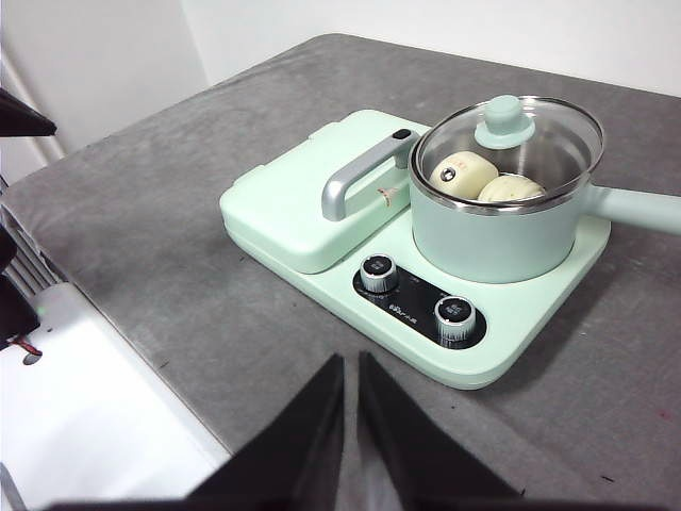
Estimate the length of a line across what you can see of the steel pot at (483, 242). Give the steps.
True size ≈ 14.9 cm
Edge pixels: (512, 97), (560, 262)
Size in the image = √((560 - 512)² + (262 - 97)²) = 172 px
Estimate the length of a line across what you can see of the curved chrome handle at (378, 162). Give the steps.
True size ≈ 12.9 cm
Edge pixels: (322, 209), (415, 133)
Size in the image = √((415 - 322)² + (209 - 133)²) = 120 px
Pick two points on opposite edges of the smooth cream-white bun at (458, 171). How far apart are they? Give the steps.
True size ≈ 4.5 cm
Edge pixels: (442, 160), (481, 189)
Size in the image = √((481 - 442)² + (189 - 160)²) = 49 px
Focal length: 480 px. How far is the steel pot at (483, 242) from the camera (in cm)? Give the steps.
Depth = focal length · true size / size in the image = 480 · 14.9 / 172 = 41.6 cm
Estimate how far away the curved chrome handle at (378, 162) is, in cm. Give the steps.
Depth = focal length · true size / size in the image = 480 · 12.9 / 120 = 51.6 cm
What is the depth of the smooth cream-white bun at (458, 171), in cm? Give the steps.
Depth = focal length · true size / size in the image = 480 · 4.5 / 49 = 44.1 cm
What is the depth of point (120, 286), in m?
0.579
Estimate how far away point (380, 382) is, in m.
0.104
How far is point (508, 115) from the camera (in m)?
0.382
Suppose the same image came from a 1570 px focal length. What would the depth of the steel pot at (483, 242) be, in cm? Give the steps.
Depth = focal length · true size / size in the image = 1570 · 14.9 / 172 = 136.0 cm
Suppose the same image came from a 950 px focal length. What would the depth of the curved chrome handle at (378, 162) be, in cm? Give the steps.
Depth = focal length · true size / size in the image = 950 · 12.9 / 120 = 102.1 cm
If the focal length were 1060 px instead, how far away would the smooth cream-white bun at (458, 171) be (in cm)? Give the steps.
Depth = focal length · true size / size in the image = 1060 · 4.5 / 49 = 97.3 cm
